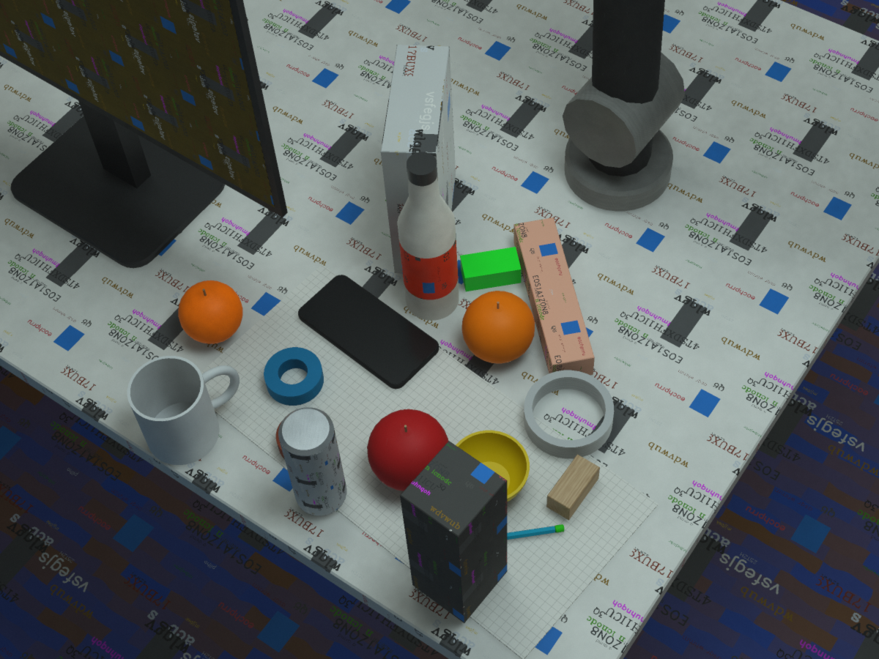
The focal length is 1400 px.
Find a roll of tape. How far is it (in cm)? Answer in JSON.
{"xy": [571, 383], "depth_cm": 148.4}
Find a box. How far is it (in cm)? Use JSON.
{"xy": [417, 127], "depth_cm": 143.4}
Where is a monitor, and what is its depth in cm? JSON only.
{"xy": [154, 94], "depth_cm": 143.3}
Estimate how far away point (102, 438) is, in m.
2.46
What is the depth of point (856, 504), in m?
2.32
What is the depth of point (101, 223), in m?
1.64
